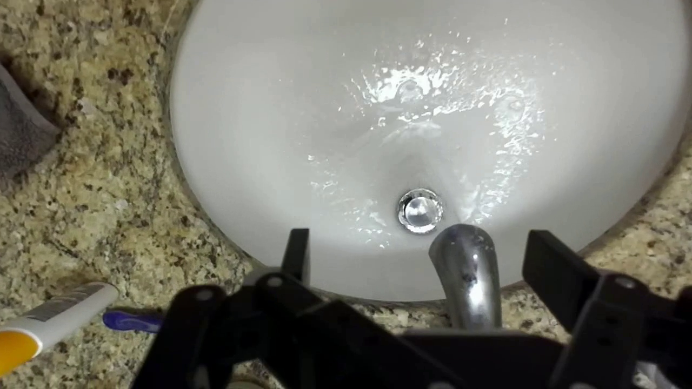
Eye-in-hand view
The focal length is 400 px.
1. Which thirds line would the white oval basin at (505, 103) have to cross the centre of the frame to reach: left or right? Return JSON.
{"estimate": "left"}
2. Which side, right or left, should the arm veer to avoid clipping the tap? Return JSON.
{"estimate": "left"}
